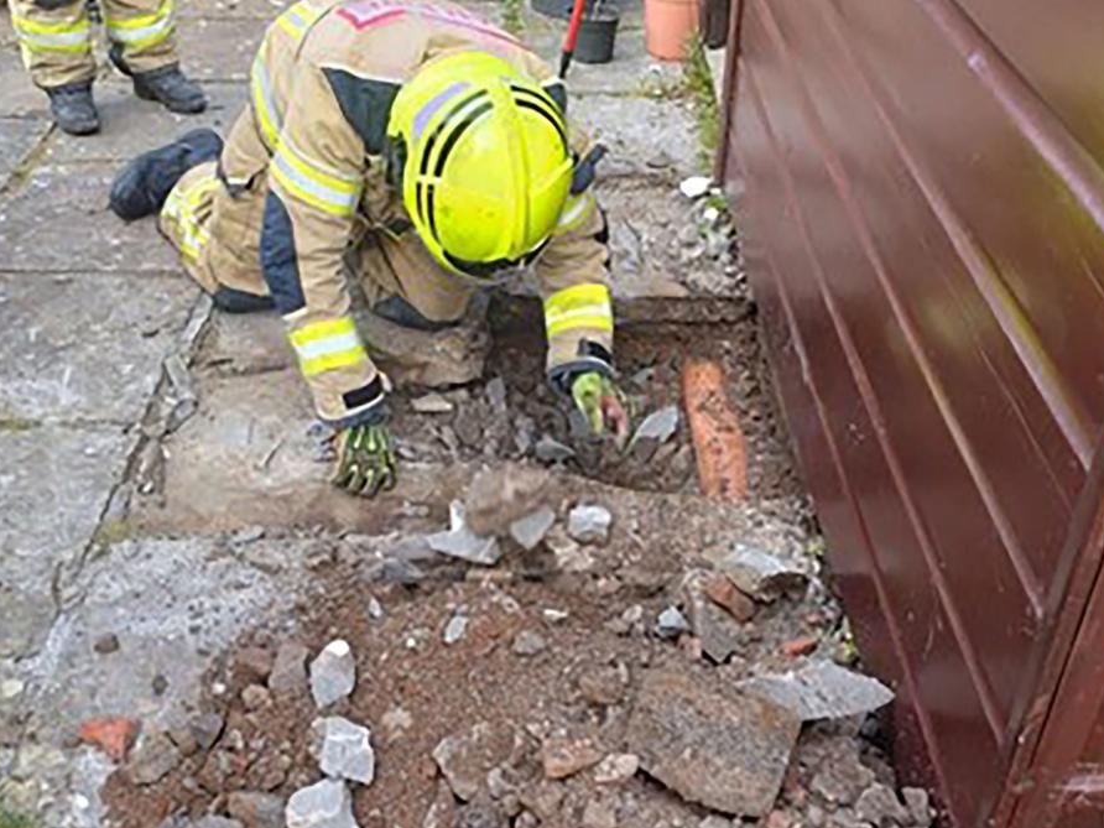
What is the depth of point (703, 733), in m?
2.336
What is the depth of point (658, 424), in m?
3.691
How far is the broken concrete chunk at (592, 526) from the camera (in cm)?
306.1
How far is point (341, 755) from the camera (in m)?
2.523
